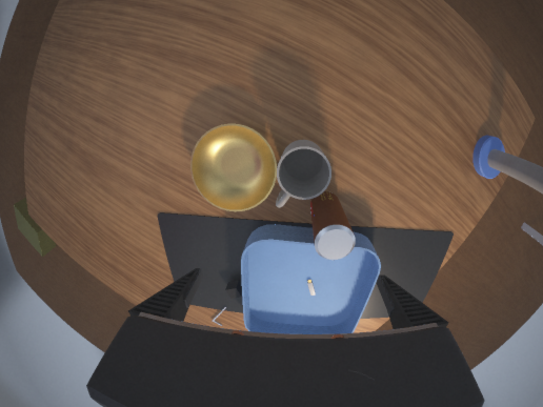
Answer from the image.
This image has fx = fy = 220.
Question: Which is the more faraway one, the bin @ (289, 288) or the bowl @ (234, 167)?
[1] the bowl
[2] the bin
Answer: [2]

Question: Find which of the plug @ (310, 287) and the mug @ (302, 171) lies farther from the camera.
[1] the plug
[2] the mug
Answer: [1]

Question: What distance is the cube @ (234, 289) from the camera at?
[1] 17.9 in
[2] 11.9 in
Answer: [1]

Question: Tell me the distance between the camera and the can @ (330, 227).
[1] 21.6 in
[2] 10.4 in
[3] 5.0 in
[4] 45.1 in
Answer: [2]

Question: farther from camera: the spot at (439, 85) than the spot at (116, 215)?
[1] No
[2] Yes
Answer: [1]

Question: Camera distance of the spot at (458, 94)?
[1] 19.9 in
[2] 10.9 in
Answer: [2]

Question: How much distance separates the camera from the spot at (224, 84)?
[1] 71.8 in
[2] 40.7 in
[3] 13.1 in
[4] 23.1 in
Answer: [3]

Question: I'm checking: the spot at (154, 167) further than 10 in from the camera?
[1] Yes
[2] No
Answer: [1]

